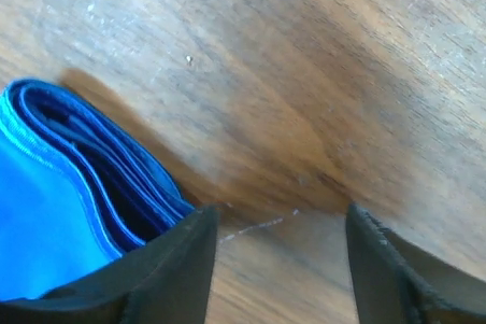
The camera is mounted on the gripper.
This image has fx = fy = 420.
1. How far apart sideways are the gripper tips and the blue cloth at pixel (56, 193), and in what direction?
My estimate is 7.1 cm to the left.
